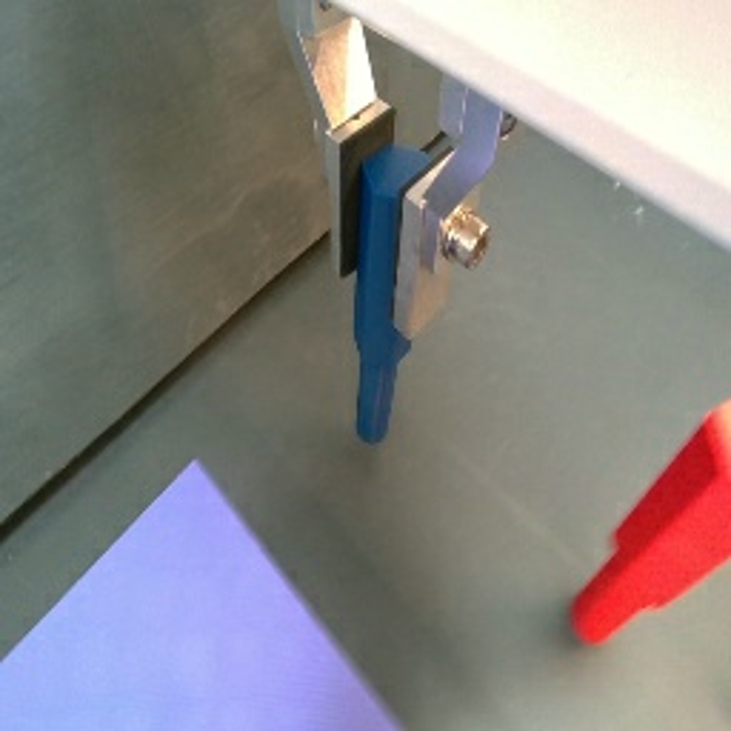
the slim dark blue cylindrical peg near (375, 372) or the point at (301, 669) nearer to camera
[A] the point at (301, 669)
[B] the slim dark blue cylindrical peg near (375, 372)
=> [A] the point at (301, 669)
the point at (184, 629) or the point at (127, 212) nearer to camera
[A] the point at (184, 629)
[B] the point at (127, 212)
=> [A] the point at (184, 629)
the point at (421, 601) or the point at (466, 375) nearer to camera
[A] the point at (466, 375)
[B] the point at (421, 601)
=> [B] the point at (421, 601)
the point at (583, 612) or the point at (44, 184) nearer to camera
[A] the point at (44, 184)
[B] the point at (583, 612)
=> [B] the point at (583, 612)
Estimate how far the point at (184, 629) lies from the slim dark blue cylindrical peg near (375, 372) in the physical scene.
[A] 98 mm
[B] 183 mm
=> [A] 98 mm
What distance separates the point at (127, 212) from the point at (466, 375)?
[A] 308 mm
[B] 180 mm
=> [B] 180 mm
